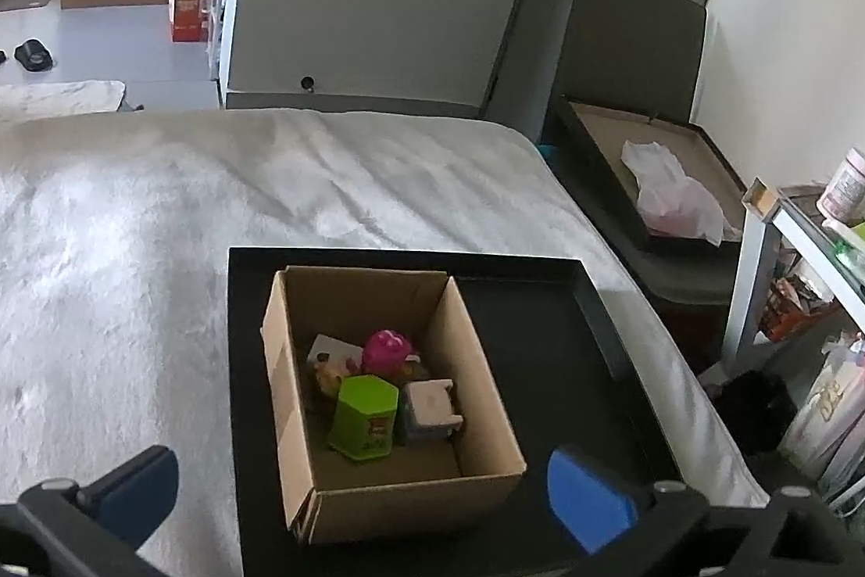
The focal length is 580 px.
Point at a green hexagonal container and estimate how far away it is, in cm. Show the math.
Position in the image: (364, 417)
Edges: (355, 461), (374, 376)
Apparent span = sqrt((374 - 355)**2 + (461 - 376)**2) = 87 px
Physical span ~ 7.0 cm
Distance = focal length * physical span / apparent span = 580 * 7.0 / 87 = 46.7 cm
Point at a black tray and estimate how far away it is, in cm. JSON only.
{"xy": [559, 339], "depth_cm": 61.7}
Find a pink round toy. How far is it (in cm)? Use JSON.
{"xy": [385, 349], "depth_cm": 46.7}
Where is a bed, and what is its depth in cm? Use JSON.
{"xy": [20, 277], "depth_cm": 54.0}
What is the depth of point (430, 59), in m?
1.846
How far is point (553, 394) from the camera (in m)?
0.559
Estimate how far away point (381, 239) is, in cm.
70.2
